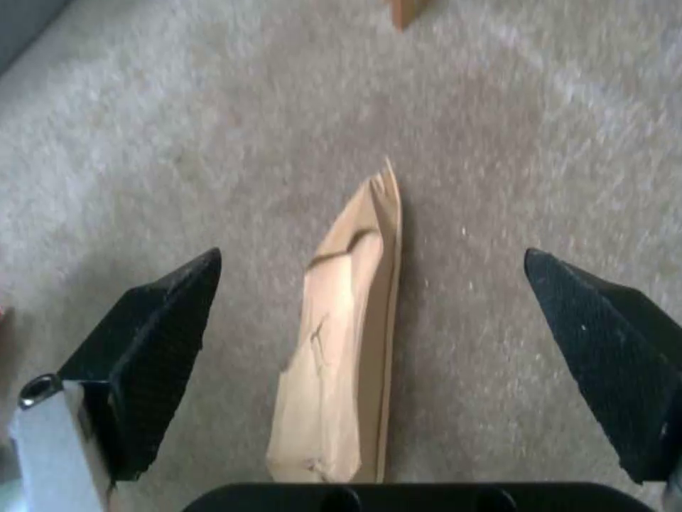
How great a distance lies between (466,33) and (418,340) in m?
0.23

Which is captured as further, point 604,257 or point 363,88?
point 363,88

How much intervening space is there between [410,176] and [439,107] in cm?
6.1

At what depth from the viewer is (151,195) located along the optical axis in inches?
13.91

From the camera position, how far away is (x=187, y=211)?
33.7cm

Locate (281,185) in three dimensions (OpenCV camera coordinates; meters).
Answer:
(-0.058, -0.049, 0.326)

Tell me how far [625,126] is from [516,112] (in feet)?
0.28

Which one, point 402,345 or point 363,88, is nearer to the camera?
point 402,345

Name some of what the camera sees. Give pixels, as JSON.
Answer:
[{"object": "bag", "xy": [345, 341]}]

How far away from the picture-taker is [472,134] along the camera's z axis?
30.9 centimetres

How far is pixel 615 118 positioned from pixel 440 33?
0.16m

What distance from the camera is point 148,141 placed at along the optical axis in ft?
1.23

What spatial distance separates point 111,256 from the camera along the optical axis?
344mm

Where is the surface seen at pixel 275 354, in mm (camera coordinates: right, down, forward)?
(-54, 60, 278)

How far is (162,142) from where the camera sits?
37.1 cm

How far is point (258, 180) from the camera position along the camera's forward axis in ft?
1.09

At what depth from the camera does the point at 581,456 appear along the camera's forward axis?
215 millimetres
